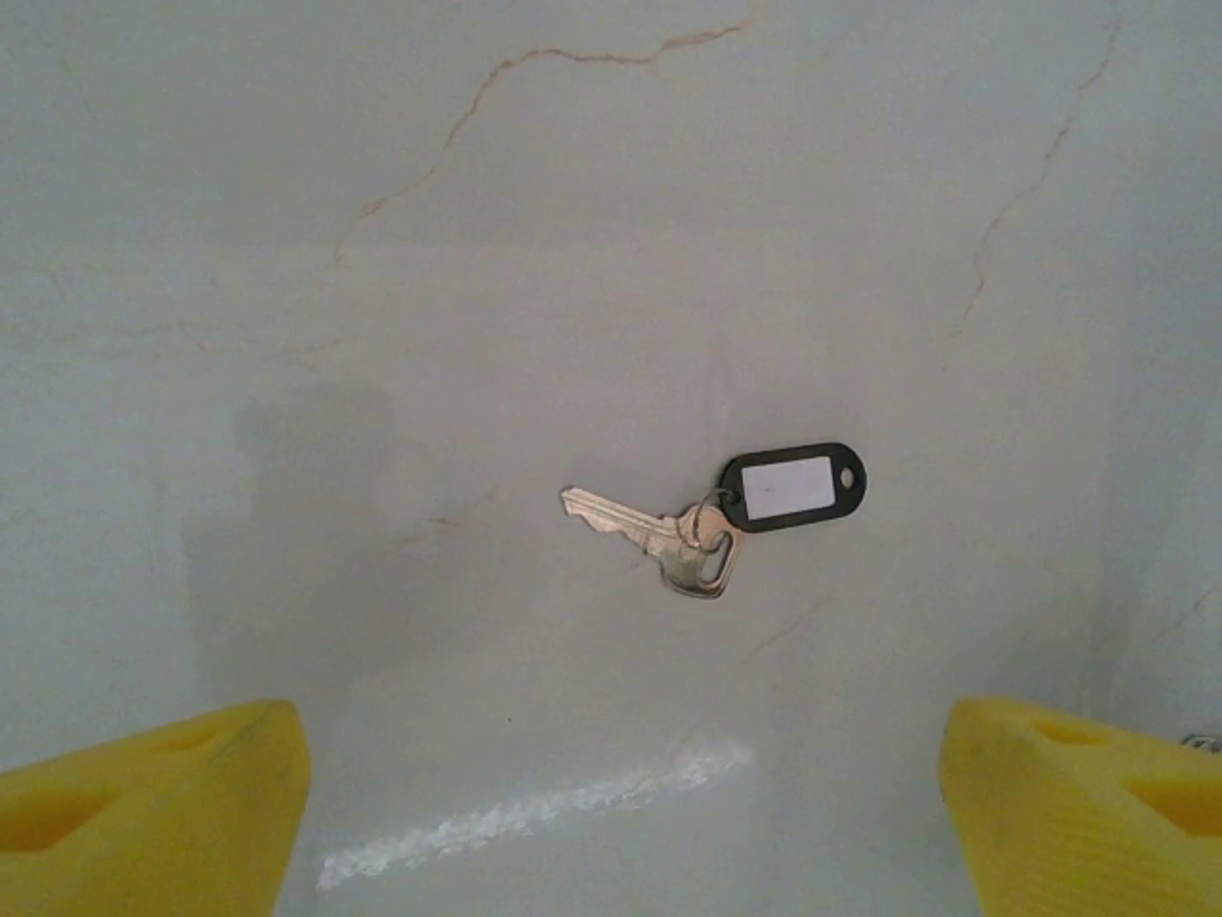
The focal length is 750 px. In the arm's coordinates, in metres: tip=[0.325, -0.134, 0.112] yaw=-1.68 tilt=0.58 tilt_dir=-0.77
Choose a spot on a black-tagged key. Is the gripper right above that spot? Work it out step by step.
Black-tagged key: pixel (778, 488)
Going straight down, the gripper lands at: (476, 604)
Gap right in the picture ≈ 0.084 m
Gap up in the picture ≈ 0.026 m
Picture right, in the arm's axes = (cos(yaw), sin(yaw)) = (cos(-1.68), sin(-1.68)) = (-0.109, -0.994)
Picture up, in the arm's axes = (-sin(yaw), cos(yaw)) = (0.994, -0.109)
Move = gap right × picture right + gap up × picture up = 0.084 × (-0.109, -0.994) + 0.026 × (0.994, -0.109) = (0.017, -0.086) m
Target = tip + move = (0.325, -0.134) + (0.017, -0.086) = (0.342, -0.220) m
Distance to move = √(0.017² + (-0.086)²) = 0.088 m
Lined up (within 0.02 m)? 0.088 ≥ 0.02, so no
